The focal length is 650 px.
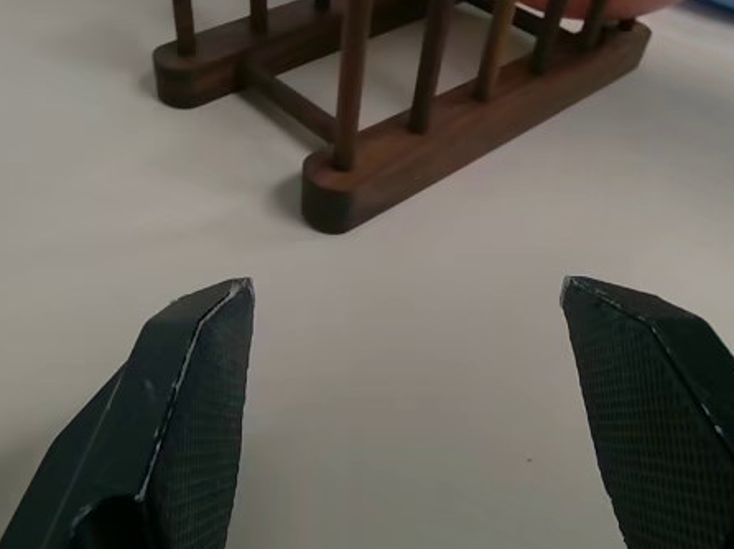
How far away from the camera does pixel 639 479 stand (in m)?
0.081

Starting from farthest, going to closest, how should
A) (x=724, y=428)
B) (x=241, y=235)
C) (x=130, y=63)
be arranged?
1. (x=130, y=63)
2. (x=241, y=235)
3. (x=724, y=428)

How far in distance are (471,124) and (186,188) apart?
106 mm

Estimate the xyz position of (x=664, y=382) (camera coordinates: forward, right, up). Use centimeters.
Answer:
(7.4, 3.4, -1.2)

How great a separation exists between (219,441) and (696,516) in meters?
0.054

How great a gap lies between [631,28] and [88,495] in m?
0.315

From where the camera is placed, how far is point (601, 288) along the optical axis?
96 mm

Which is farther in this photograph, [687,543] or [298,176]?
[298,176]

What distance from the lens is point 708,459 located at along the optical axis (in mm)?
67

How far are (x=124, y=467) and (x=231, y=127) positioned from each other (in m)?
0.206

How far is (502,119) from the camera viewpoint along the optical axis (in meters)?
0.251

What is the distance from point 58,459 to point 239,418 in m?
0.032

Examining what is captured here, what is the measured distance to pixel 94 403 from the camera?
69 mm

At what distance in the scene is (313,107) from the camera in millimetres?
238

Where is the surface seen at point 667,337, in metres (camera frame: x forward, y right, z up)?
(0.076, 0.035, -0.007)

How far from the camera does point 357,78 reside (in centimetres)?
19.1

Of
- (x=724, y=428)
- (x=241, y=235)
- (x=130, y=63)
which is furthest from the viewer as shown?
(x=130, y=63)

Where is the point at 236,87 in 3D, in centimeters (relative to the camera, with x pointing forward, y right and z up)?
(26.6, -5.4, 7.8)

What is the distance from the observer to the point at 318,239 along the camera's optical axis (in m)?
0.212

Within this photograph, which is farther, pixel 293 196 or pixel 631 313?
pixel 293 196

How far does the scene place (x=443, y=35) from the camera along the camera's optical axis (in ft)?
0.658
